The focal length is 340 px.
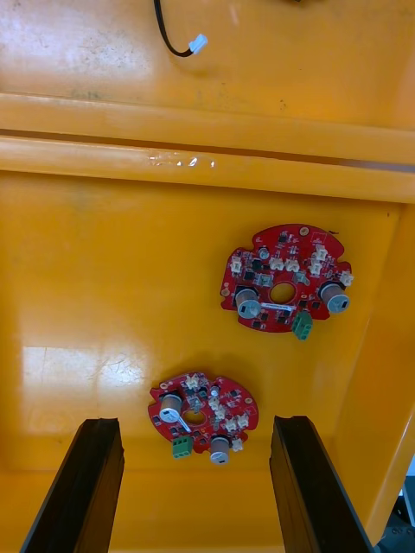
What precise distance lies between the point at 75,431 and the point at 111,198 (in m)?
0.20

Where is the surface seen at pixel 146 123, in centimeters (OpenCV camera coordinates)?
(-2.4, -6.4, 15.1)

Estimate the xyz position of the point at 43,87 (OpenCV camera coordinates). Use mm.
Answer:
(-92, -107, 200)

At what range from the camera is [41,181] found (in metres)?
0.22

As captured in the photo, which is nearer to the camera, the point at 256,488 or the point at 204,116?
the point at 204,116

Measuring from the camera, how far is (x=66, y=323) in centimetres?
25.5

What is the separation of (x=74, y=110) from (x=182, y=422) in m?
0.24

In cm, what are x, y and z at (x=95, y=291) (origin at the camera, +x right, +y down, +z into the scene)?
(-7.5, 1.7, 24.7)

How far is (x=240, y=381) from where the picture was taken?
28.6 cm

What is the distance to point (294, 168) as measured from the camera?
163 mm

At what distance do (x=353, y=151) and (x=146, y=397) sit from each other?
0.781 feet

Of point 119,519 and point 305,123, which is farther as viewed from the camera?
point 119,519

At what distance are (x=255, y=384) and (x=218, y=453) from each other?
65mm

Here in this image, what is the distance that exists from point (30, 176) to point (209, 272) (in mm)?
135

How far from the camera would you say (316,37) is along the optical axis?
200mm

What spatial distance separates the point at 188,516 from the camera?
0.29 metres

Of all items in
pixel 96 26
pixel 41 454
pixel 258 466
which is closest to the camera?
pixel 96 26

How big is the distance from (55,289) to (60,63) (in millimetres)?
146

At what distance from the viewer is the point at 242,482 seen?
1.039ft

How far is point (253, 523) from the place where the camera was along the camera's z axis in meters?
0.29

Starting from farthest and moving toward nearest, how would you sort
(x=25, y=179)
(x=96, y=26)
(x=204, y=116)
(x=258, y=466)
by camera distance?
(x=258, y=466), (x=25, y=179), (x=96, y=26), (x=204, y=116)

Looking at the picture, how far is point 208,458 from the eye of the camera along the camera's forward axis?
31.4 cm

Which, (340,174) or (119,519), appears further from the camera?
(119,519)
